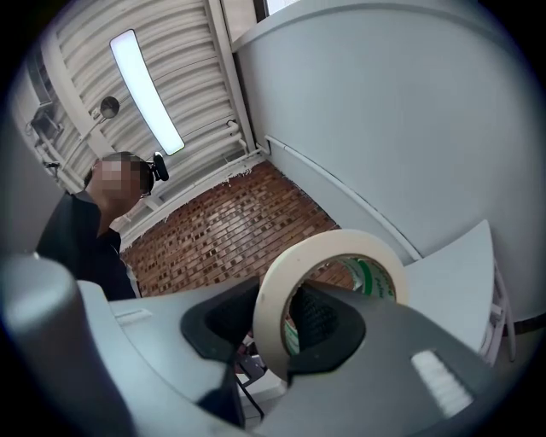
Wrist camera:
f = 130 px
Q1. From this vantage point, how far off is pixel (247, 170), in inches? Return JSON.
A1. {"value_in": 61.9}

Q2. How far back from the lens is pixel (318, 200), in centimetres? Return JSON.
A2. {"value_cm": 111.8}

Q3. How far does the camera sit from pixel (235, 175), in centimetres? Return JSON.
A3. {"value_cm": 154.9}

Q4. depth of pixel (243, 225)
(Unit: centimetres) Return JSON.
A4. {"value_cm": 115.4}

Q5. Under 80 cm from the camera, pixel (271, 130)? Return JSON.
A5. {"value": false}

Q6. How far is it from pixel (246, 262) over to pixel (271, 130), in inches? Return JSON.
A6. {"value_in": 48.8}

